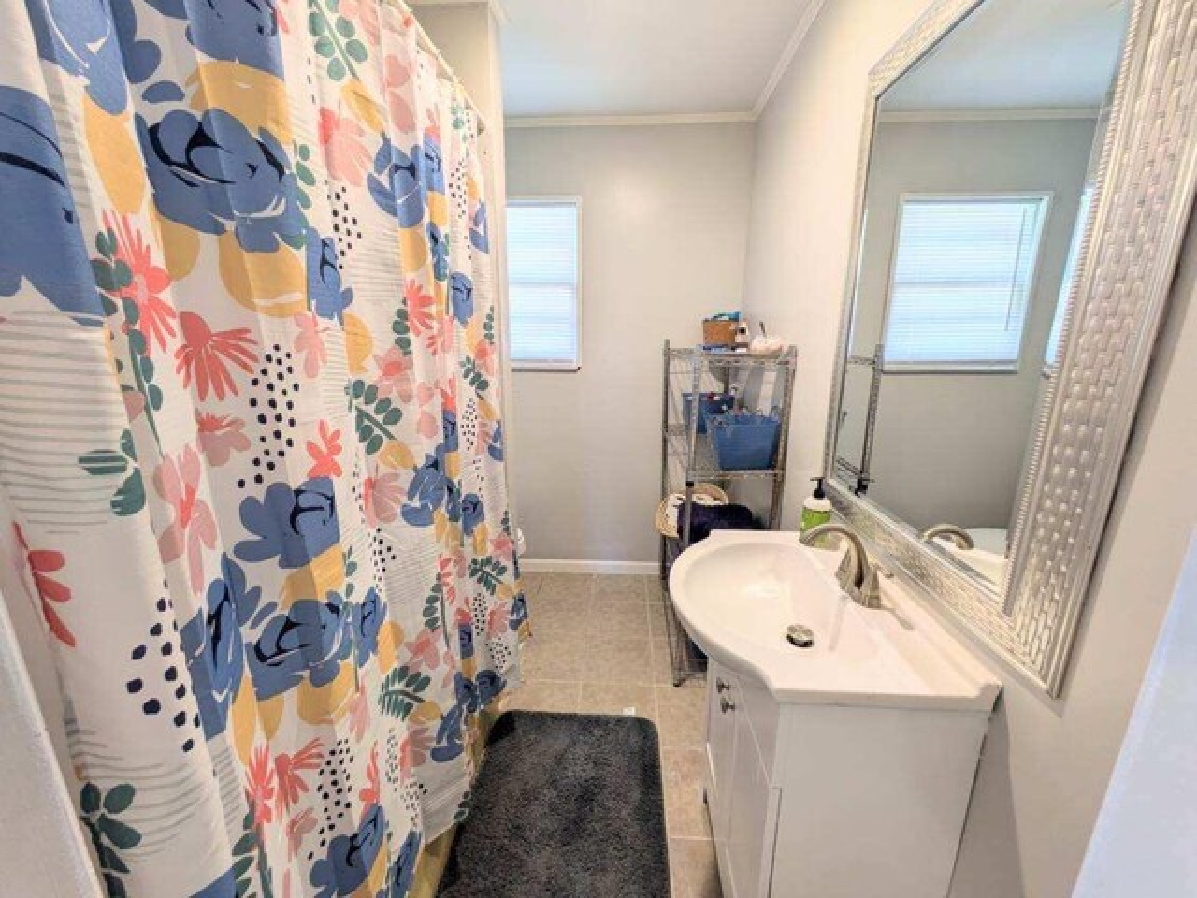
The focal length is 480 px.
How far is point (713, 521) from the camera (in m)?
2.148
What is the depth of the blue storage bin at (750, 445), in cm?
185.4
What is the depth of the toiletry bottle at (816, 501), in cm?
128.2
